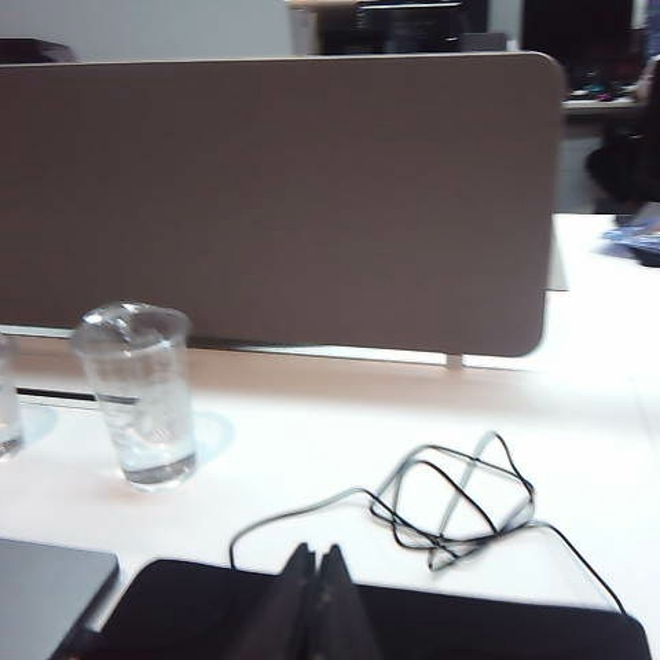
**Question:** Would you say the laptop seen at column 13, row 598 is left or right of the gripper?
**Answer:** Left, no doubt.

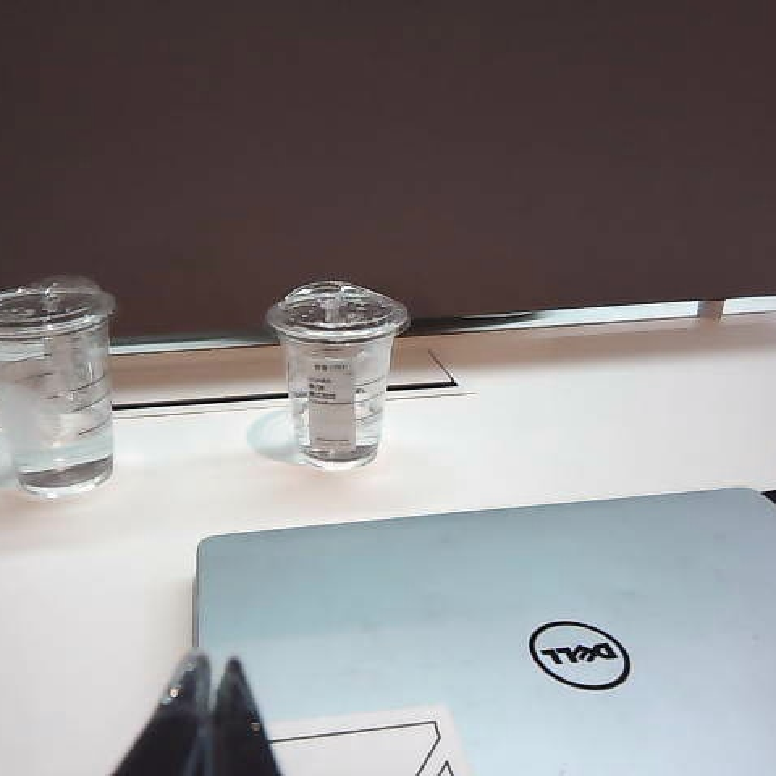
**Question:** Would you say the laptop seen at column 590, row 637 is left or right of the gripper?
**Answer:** Right, no doubt.

